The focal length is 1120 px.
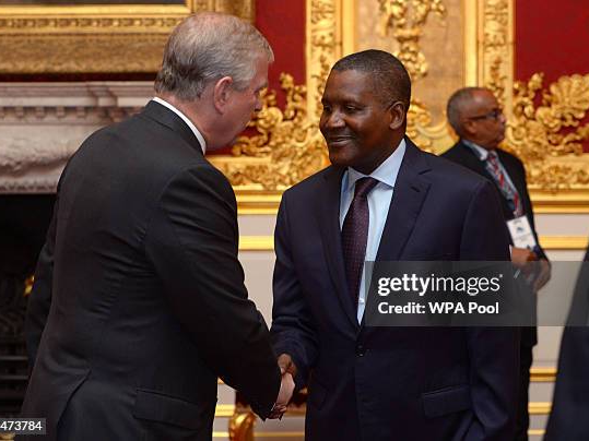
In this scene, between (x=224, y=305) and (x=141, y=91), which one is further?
(x=141, y=91)

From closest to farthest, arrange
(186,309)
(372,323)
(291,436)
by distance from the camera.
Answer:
1. (186,309)
2. (372,323)
3. (291,436)

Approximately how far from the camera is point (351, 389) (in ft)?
8.99

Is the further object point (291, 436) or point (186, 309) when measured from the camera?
point (291, 436)

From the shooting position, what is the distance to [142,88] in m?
5.57

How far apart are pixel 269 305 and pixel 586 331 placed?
159 inches

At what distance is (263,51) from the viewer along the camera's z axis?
2.48 m

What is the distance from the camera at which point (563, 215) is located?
5.69 m

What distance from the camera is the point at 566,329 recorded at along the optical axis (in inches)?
65.1

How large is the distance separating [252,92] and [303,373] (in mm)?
742

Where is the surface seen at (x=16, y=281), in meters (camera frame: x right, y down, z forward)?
(-1.52, 0.33, 6.19)

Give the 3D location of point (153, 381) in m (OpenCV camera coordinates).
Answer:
(-0.28, 0.32, 2.25)

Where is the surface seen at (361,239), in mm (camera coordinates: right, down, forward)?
(168, 48, 2831)

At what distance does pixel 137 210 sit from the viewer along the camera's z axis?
2.24 meters

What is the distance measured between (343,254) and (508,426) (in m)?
0.58

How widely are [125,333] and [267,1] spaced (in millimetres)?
3813

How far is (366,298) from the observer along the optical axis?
2.78 meters

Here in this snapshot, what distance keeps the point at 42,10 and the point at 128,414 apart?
3.91 meters

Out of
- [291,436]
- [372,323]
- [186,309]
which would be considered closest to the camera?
[186,309]

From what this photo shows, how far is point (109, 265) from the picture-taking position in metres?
2.24

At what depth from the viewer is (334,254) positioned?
281cm

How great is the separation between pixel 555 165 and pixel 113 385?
3.89m
